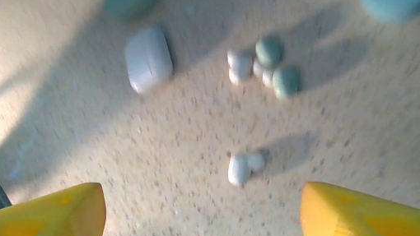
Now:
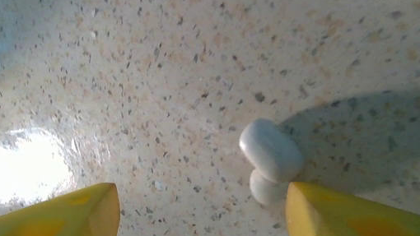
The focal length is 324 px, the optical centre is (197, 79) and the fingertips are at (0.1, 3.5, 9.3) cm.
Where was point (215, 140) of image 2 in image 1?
[208, 180]
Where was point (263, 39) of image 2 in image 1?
[229, 126]
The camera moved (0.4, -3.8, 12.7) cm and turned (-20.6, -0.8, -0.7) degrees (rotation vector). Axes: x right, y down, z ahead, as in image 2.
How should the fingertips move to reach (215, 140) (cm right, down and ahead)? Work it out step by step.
In image 1: (208, 180)
Lens distortion: small
Without the rotation = (208, 180) rotated by (20.6, 0.8, 0.7) degrees = (212, 61)
Disparity in y = 61 - 140 = -79 px
Pixels from centre = 61 - 79 = -18 px
Depth = (focal length · move down - pixels from centre · move ahead) / disparity = (324 · (-3.8) - (-18) · 12.7) / (-79) = (-1231.2 - (-228.6)) / (-79) = -1002.6 / (-79) = 12.7 cm
Right of the camera = (x - centre x) · depth / focal length = (215 - 197) · 12.7 / 324 = 0.7 cm
Down from the camera = (y - centre y) · depth / focal length = (140 - 79) · 12.7 / 324 = 2.4 cm
From the fingertips = (right, down, depth) - fingertips = (0.7, 2.4, 12.7) - (0.1, 3.5, 9.3) = (0.6, -1.1, 3.4) cm
Between the fingers? no
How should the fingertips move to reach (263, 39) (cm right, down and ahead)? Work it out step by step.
In image 1: (229, 126)
Lens distortion: small
Without the rotation = (229, 126) rotated by (20.6, 0.8, 0.7) degrees = (234, 8)
Disparity in y = 8 - 39 = -31 px
Pixels from centre = 8 - 79 = -71 px
Depth = (focal length · move down - pixels from centre · move ahead) / disparity = (324 · (-3.8) - (-71) · 12.7) / (-31) = (-1231.2 - (-901.7)) / (-31) = -329.5 / (-31) = 10.6 cm
Right of the camera = (x - centre x) · depth / focal length = (263 - 197) · 10.6 / 324 = 2.2 cm
Down from the camera = (y - centre y) · depth / focal length = (39 - 79) · 10.6 / 324 = -1.3 cm
From the fingertips = (right, down, depth) - fingertips = (2.2, -1.3, 10.6) - (0.1, 3.5, 9.3) = (2.1, -4.8, 1.3) cm
Between the fingers? no
